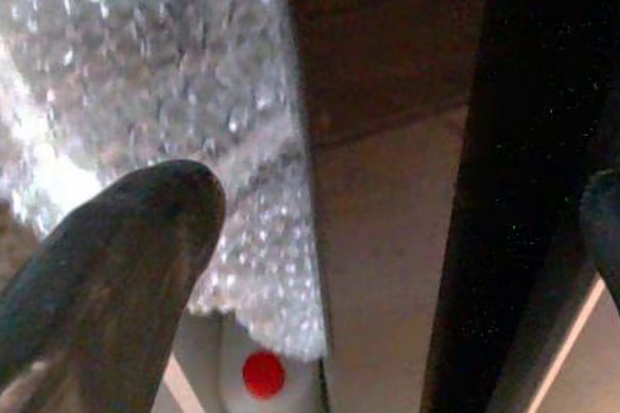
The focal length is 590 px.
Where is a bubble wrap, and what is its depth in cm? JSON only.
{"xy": [91, 22], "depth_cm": 12.3}
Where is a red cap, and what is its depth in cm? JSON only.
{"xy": [265, 376], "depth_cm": 58.0}
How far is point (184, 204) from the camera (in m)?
0.084
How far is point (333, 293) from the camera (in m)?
0.142
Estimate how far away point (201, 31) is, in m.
0.128
